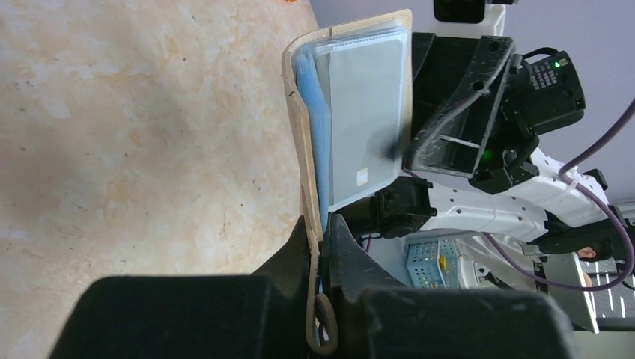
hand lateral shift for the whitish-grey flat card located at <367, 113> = right by 24 millimeters
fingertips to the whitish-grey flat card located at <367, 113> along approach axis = 60 millimeters
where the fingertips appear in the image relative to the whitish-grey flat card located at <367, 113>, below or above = below
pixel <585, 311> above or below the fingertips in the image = below
